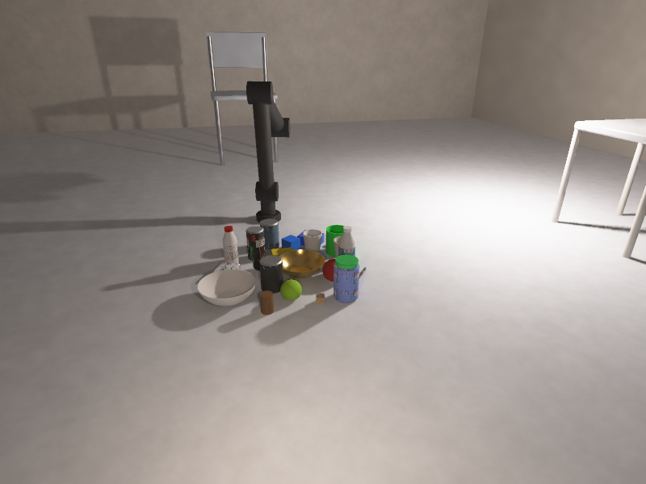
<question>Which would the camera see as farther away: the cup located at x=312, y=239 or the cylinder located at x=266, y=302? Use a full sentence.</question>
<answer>Between the cup located at x=312, y=239 and the cylinder located at x=266, y=302, the object deeper in the scene is the cup.</answer>
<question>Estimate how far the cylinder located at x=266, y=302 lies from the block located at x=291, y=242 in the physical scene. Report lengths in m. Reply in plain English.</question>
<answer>Straight-line distance, the block located at x=291, y=242 to the cylinder located at x=266, y=302: 0.4 meters.</answer>
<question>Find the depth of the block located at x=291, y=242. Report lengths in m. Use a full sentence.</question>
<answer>The estimated depth of the block located at x=291, y=242 from the camera is 1.6 meters.</answer>
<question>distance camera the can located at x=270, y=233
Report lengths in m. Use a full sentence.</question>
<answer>Measured from the camera, the can located at x=270, y=233 is 1.6 meters away.</answer>
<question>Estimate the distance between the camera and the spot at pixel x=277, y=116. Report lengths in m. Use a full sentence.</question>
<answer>The distance from the camera to the spot at pixel x=277, y=116 comes out to 1.8 meters.</answer>
